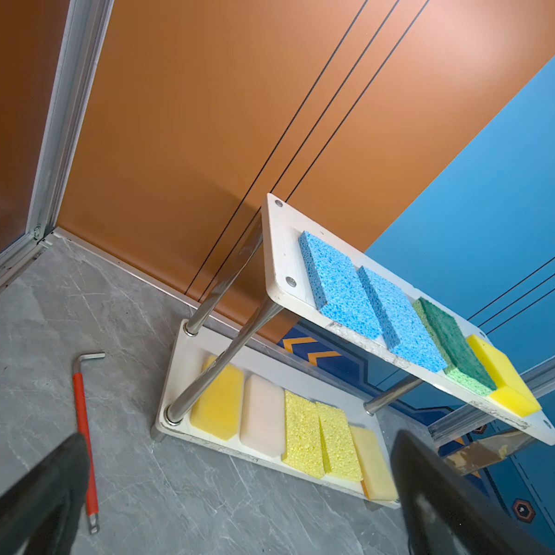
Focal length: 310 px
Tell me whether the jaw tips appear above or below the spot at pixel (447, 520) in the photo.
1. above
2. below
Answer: 1. above
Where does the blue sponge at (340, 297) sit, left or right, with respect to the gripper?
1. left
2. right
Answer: 2. right
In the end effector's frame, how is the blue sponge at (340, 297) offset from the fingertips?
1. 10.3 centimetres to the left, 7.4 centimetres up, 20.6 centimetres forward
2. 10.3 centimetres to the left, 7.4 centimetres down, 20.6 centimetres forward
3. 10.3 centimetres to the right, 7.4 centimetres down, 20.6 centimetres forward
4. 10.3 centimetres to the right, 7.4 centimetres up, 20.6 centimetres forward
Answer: 3. 10.3 centimetres to the right, 7.4 centimetres down, 20.6 centimetres forward
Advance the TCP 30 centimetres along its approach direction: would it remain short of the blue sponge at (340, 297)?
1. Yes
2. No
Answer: 2. No
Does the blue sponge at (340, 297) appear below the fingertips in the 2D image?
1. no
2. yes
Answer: 1. no
